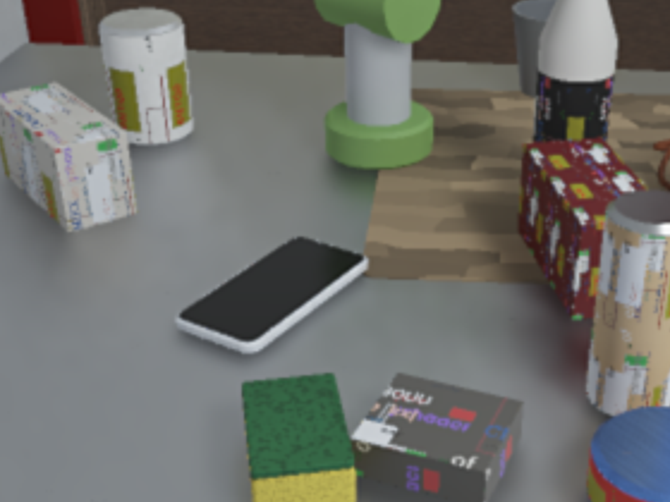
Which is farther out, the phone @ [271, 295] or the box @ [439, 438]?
The phone

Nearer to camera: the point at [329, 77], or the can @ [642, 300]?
The can @ [642, 300]

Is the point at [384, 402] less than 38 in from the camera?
Yes

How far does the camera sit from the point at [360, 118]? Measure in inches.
39.0 in

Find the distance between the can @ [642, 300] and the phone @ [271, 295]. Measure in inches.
10.9 in

